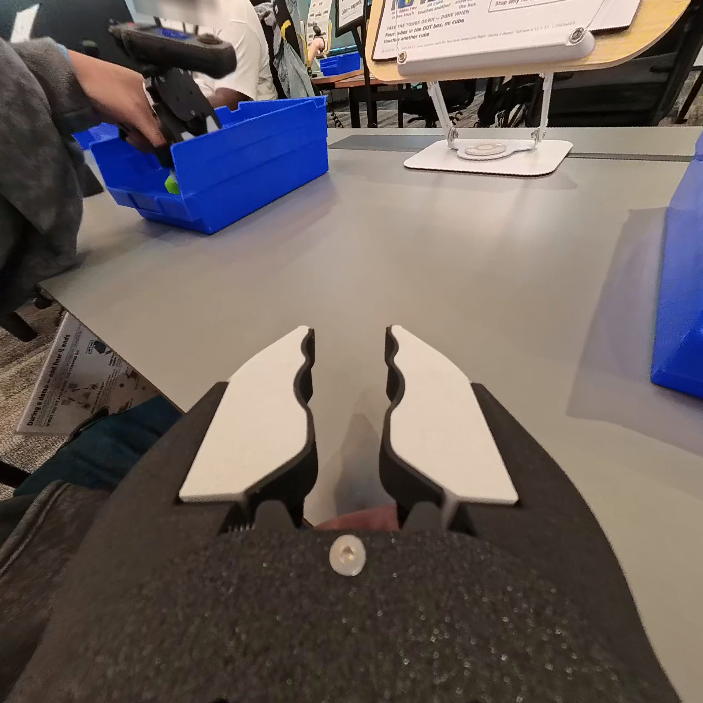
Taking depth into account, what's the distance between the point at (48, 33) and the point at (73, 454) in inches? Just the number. 164.0
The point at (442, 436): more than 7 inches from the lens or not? Nope.
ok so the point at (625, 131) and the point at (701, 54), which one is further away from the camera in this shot point at (701, 54)
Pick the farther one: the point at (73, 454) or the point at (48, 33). point at (48, 33)
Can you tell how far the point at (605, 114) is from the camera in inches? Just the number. 52.5
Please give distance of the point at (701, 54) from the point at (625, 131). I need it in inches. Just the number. 193.7
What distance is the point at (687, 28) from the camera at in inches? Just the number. 43.0
